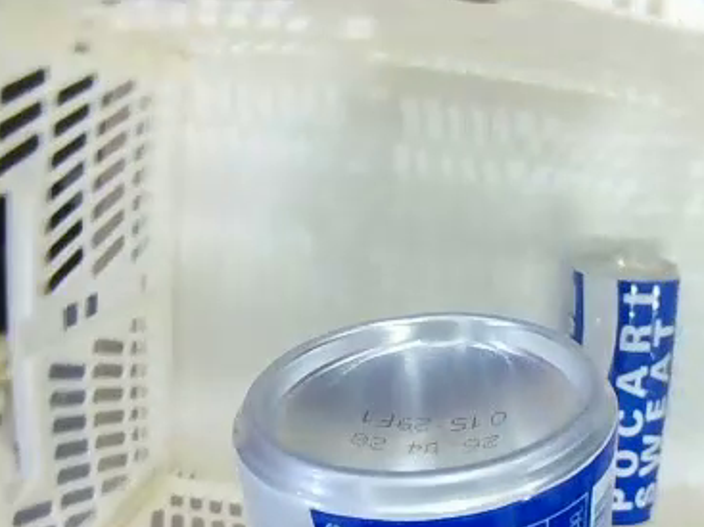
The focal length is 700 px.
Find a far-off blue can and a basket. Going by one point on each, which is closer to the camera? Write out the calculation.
Far-off blue can: pixel (624, 288), depth ≈ 30.1 cm
Basket: pixel (185, 146), depth ≈ 33.6 cm
Comparison: 30.1 < 33.6
Answer: far-off blue can
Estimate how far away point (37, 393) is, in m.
0.242
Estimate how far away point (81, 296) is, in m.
0.268
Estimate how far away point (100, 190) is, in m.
0.270
